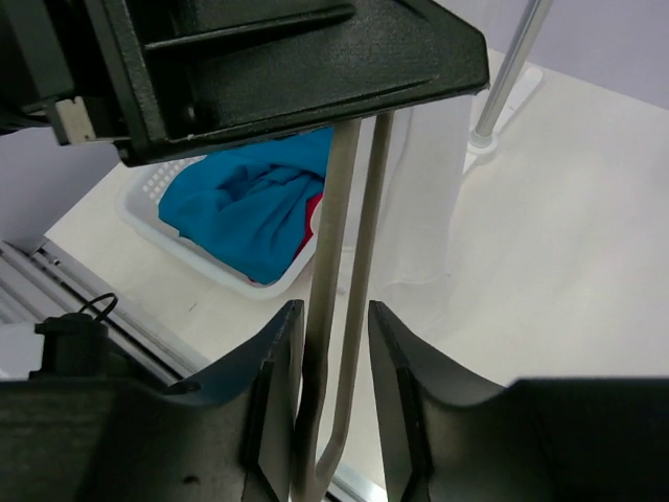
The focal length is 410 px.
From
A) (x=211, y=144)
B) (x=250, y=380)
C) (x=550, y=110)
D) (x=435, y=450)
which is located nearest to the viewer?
(x=435, y=450)

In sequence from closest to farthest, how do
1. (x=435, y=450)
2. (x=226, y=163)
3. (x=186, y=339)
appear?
(x=435, y=450) < (x=226, y=163) < (x=186, y=339)

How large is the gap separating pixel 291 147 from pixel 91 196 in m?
0.376

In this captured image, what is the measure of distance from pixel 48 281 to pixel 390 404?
2.181 feet

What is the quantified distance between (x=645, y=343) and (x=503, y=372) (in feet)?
0.586

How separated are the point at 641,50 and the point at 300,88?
72.2cm

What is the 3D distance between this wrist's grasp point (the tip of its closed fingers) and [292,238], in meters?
0.336

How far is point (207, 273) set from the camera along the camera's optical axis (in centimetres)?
46.2

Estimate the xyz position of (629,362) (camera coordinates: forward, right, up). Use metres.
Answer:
(0.484, 0.348, -0.128)

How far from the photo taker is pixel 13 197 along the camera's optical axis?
1.966ft

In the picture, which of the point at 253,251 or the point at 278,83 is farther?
the point at 253,251

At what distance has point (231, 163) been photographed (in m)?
0.452

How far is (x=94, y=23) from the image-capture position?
0.089m

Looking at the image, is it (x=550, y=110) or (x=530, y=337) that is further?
(x=550, y=110)

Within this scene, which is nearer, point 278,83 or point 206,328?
point 278,83

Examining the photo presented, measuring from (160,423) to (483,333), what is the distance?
519 millimetres

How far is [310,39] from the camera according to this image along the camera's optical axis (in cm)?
9.9

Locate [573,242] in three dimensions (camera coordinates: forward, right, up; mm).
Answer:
(556, 321, 18)

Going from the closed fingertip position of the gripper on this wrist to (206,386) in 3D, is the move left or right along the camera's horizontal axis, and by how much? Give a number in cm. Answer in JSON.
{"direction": "left", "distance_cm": 2.2}

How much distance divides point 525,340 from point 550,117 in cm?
37.3

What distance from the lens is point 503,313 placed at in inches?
20.47

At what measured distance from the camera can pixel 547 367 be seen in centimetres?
48.8

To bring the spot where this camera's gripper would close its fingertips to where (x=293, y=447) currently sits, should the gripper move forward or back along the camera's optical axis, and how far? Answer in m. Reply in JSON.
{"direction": "back", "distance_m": 0.027}

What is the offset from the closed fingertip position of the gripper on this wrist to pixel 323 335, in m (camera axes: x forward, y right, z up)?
(-0.025, -0.003, -0.005)

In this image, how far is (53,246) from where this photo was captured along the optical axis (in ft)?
2.035

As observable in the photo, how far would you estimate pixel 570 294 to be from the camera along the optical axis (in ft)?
1.720

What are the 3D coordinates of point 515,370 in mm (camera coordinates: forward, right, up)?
(489, 213, -138)
